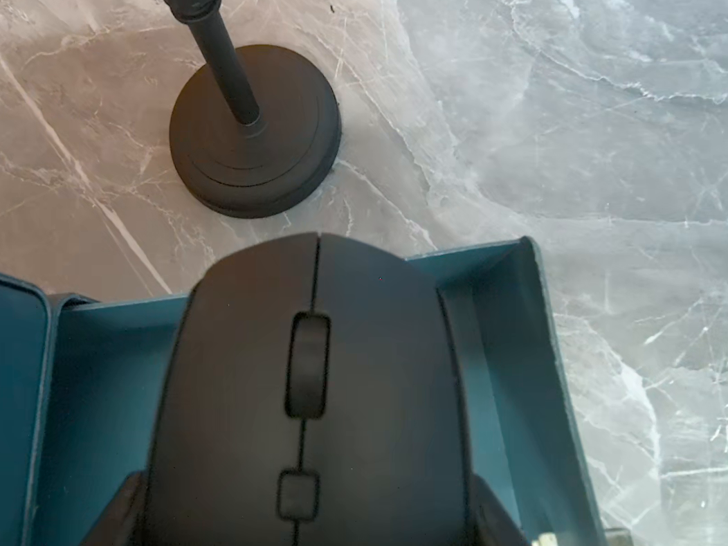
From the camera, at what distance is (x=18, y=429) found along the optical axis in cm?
11.7

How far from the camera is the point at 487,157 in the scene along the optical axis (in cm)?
29.8

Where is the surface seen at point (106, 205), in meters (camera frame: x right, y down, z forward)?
(-0.174, -0.043, 0.300)

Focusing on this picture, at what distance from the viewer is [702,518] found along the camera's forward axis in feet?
0.82

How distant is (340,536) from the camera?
0.07m

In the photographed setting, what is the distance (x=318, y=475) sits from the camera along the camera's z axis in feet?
0.24

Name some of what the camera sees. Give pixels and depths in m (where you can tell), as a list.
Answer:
- open teal drawer [529,337]
- matte black mouse [308,409]: 0.078 m
- round-based stand [252,132]: 0.286 m

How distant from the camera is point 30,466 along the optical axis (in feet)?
0.39

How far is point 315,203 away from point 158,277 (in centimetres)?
10.8

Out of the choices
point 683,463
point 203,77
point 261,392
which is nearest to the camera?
point 261,392

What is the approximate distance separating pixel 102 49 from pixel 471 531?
0.38 metres

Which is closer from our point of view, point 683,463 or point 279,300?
point 279,300

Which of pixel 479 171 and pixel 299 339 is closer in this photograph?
pixel 299 339

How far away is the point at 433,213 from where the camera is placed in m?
0.29

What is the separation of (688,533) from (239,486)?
264 millimetres

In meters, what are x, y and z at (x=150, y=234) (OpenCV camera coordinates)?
(-0.140, -0.024, 0.294)

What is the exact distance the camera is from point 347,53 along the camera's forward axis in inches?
12.55

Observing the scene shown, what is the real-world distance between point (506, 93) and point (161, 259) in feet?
0.81
